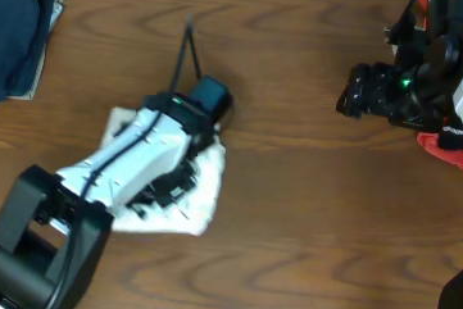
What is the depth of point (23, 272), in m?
0.511
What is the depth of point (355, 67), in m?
0.735
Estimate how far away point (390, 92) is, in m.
0.709
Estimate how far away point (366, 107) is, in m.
0.714
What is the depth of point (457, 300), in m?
0.494
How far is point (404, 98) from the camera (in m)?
0.684
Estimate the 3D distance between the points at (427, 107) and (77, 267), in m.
0.448
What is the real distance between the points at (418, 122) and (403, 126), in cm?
2.1
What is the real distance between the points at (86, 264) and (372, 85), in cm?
43.1
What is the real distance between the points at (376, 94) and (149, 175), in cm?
31.0
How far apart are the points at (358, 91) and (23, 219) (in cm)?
45.6
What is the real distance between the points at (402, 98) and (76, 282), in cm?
44.4
